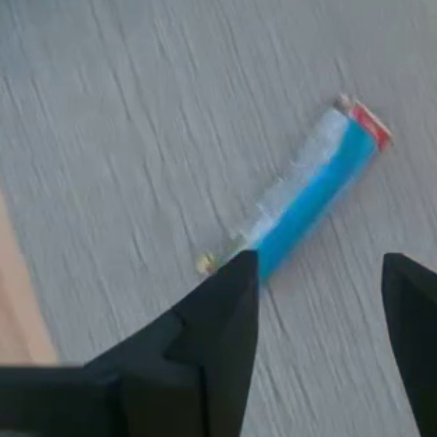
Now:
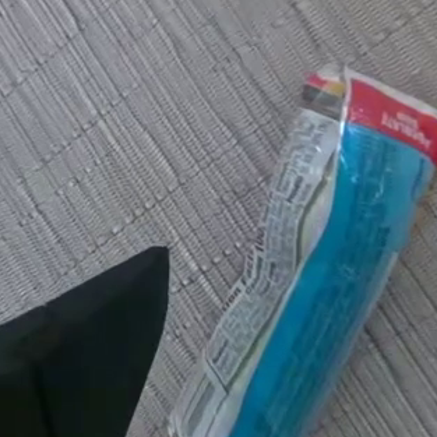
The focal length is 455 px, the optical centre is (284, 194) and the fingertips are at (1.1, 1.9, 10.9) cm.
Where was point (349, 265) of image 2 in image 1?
[336, 174]
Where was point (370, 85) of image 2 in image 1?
[363, 108]
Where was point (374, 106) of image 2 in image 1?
[362, 116]
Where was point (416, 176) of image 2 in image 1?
[371, 149]
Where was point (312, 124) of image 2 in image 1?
[336, 115]
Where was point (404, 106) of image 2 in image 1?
[373, 120]
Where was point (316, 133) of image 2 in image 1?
[337, 119]
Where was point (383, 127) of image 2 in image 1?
[363, 126]
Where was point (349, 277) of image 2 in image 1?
[335, 178]
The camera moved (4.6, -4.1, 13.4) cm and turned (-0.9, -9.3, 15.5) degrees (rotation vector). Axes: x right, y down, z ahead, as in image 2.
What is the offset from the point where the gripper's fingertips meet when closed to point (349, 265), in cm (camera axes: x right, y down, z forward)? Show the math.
Same point in image 1: (336, 174)
Lens distortion: small
With the camera's turn undone = (336, 174) rotated by (0.9, 9.3, -15.5) degrees = (404, 142)
Disparity in y = 142 - 265 = -123 px
Pixels from centre = 142 - 194 = -52 px
Depth = (focal length * move down - pixels from centre * move ahead) / disparity = (455 * (-4.1) - (-52) * 13.4) / (-123) = (-1865.5 - (-696.8)) / (-123) = -1168.7 / (-123) = 9.5 cm
Right of the camera = (x - centre x) * depth / focal length = (349 - 284) * 9.5 / 455 = 1.4 cm
Down from the camera = (y - centre y) * depth / focal length = (265 - 194) * 9.5 / 455 = 1.5 cm
Offset = (right, down, depth) - fingertips = (1.4, 1.5, 9.5) - (1.1, 1.9, 10.9) = (0.3, -0.4, -1.4) cm
Would the fingertips close on that exact spot? yes
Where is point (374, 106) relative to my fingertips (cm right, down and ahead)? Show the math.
Same point in image 1: (362, 116)
Lens distortion: small
With the camera's turn undone = (362, 116) rotated by (0.9, 9.3, -15.5) degrees = (414, 77)
Disparity in x = 414 - 374 = 40 px
Pixels from centre = 414 - 284 = 130 px
Depth = (focal length * move right - pixels from centre * move ahead) / disparity = (455 * 4.6 - 130 * 13.4) / 40 = (2093 - 1742) / 40 = 351 / 40 = 8.8 cm
Right of the camera = (x - centre x) * depth / focal length = (374 - 284) * 8.8 / 455 = 1.7 cm
Down from the camera = (y - centre y) * depth / focal length = (106 - 194) * 8.8 / 455 = -1.7 cm
Offset = (right, down, depth) - fingertips = (1.7, -1.7, 8.8) - (1.1, 1.9, 10.9) = (0.6, -3.6, -2.1) cm
Would the fingertips close on that exact spot? no
